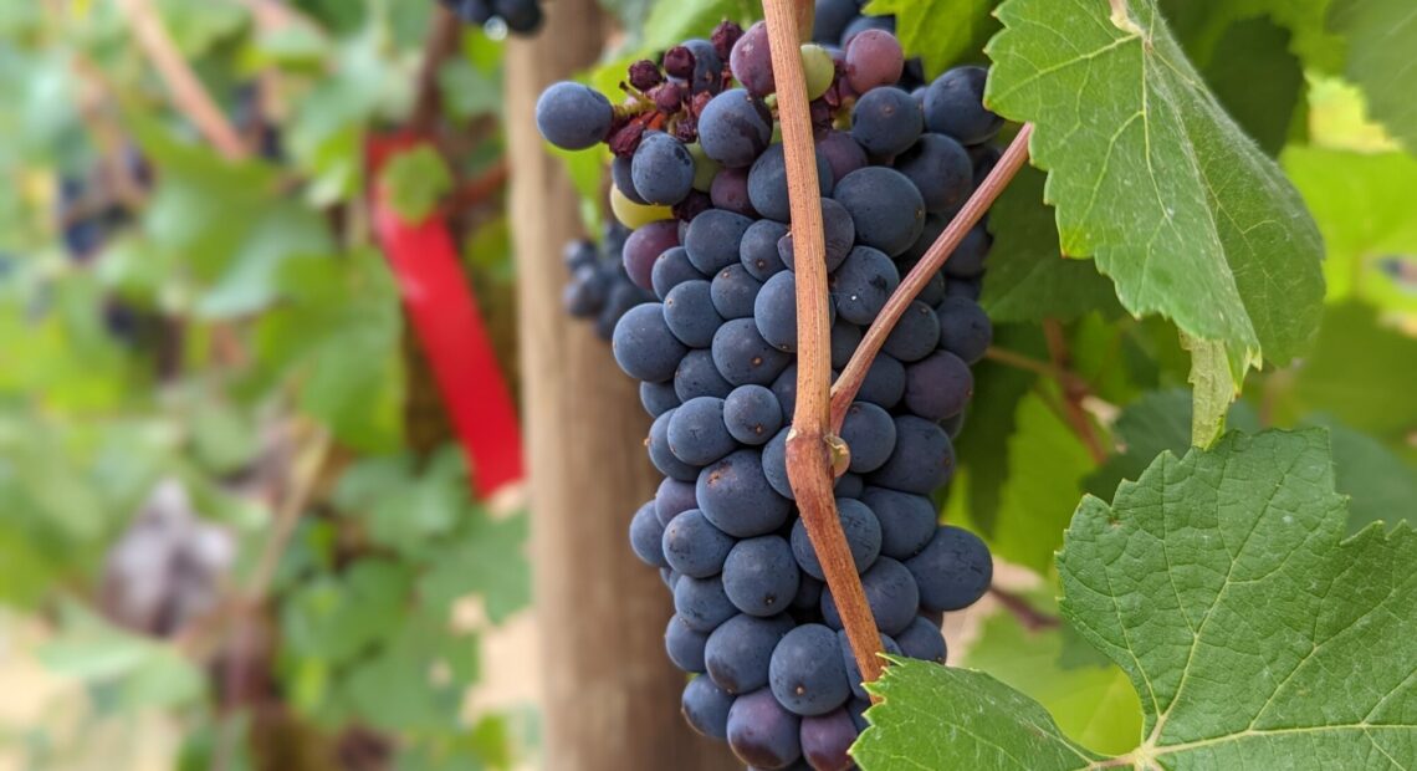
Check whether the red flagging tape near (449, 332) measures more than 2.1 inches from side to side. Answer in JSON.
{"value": false}
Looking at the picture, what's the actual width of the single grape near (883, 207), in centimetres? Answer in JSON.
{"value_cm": 1.4}
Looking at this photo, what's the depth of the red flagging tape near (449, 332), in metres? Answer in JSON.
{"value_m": 0.678}
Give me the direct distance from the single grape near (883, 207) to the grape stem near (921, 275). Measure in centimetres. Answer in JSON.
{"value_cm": 1.5}
